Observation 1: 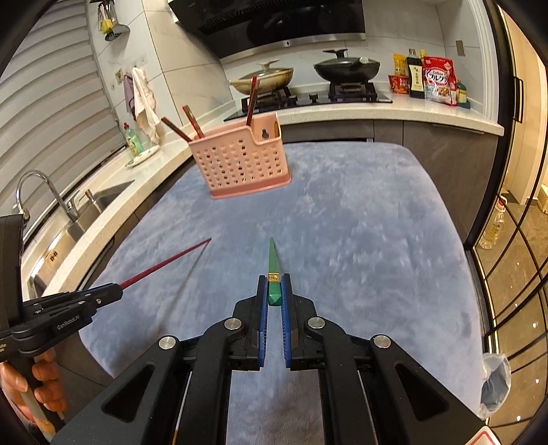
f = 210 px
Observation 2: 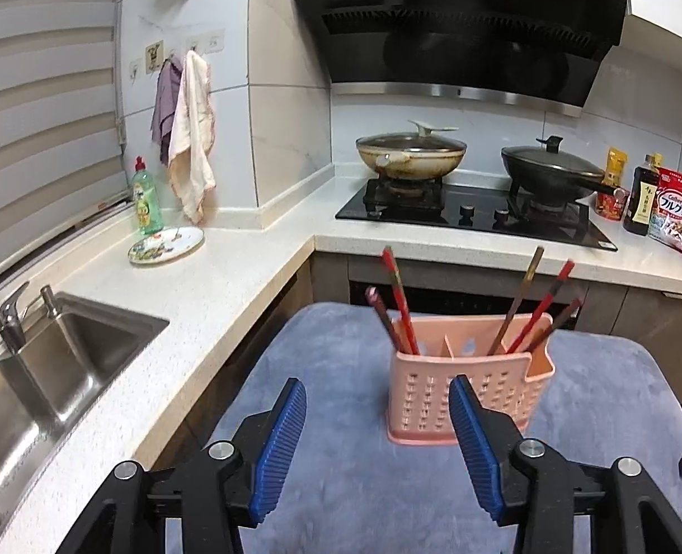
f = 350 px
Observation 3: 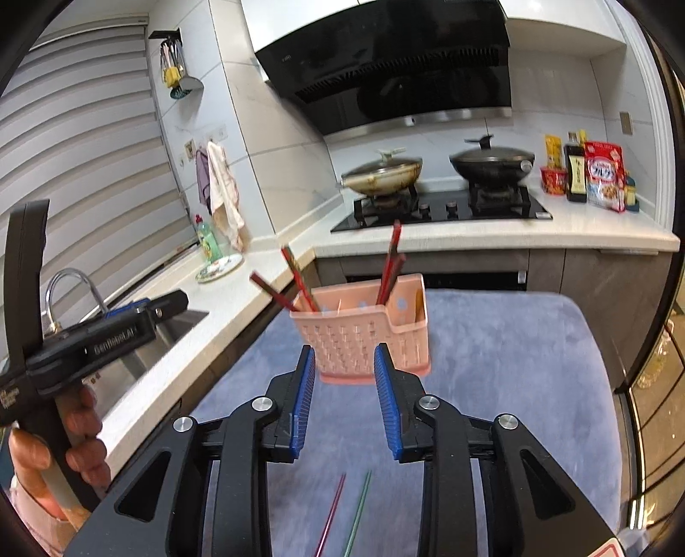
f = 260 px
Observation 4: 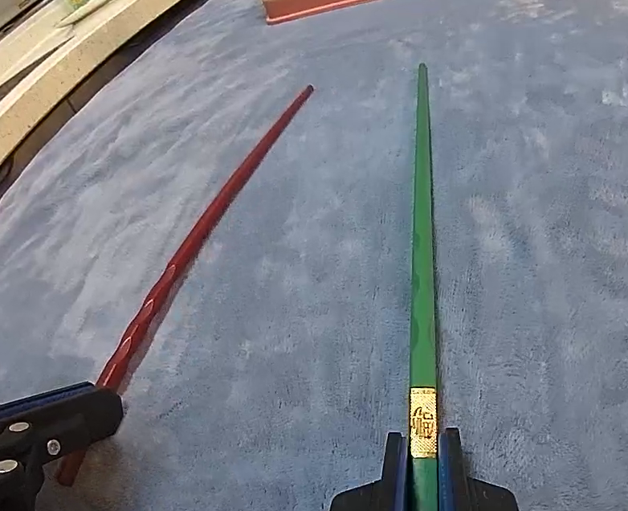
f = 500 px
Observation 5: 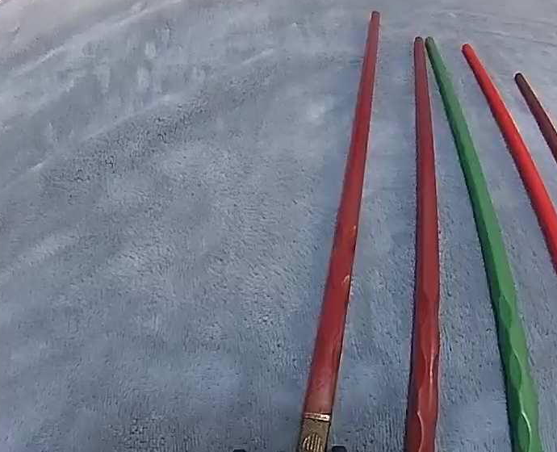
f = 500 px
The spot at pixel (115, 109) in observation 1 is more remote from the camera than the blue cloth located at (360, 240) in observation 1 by 53 cm.
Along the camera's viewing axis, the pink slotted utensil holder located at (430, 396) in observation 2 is 33 cm out.
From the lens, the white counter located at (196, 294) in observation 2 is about 59 cm away.
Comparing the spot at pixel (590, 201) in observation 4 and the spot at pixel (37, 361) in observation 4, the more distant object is the spot at pixel (37, 361) in observation 4.
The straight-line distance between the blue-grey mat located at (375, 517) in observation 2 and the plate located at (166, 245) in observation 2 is 75 cm.
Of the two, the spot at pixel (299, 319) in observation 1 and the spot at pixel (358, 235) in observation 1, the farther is the spot at pixel (358, 235) in observation 1.
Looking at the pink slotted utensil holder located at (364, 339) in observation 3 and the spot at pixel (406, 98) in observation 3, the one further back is the spot at pixel (406, 98) in observation 3.
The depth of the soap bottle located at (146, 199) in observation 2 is 85 cm.
